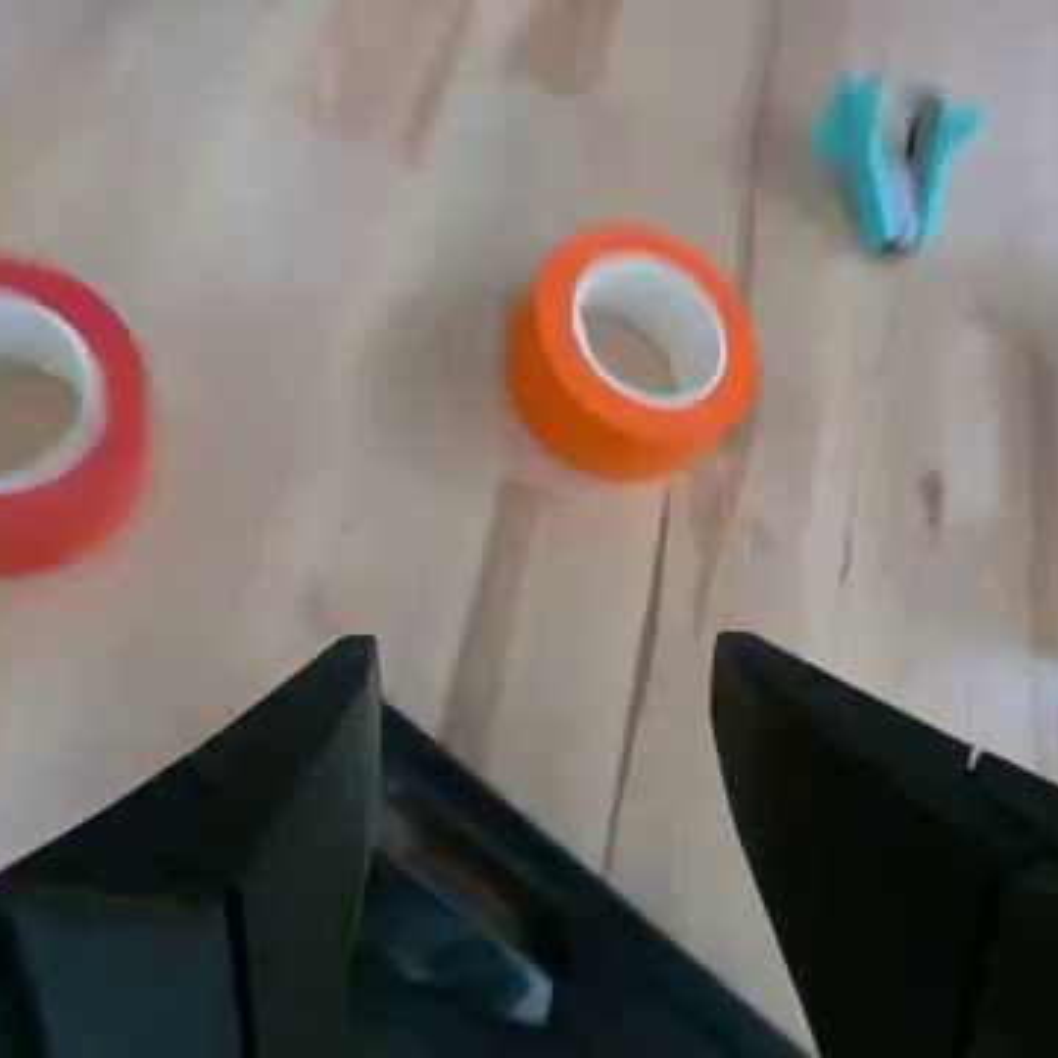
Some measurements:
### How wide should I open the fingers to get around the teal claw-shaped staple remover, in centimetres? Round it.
approx. 5 centimeters

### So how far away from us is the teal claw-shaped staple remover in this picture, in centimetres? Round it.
approx. 30 centimeters

